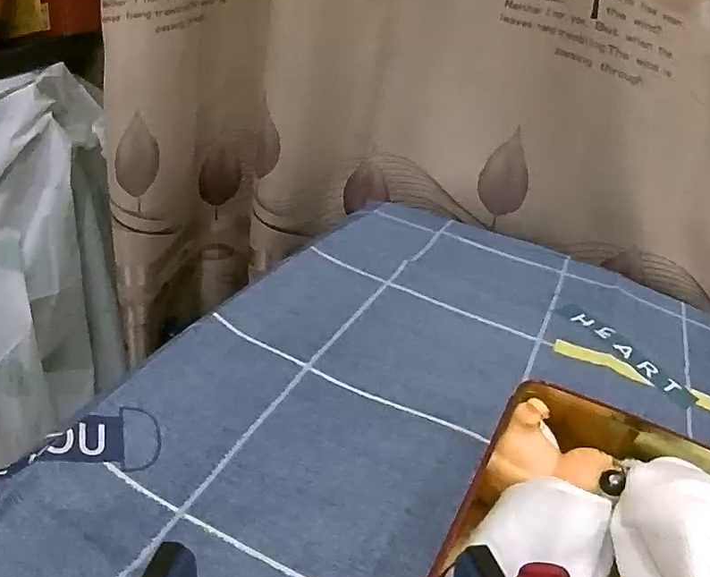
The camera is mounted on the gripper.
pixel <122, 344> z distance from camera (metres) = 0.737
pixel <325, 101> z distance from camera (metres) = 0.541
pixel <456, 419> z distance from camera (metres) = 0.307
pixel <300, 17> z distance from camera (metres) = 0.476
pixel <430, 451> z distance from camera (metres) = 0.283
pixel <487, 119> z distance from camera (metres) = 0.504
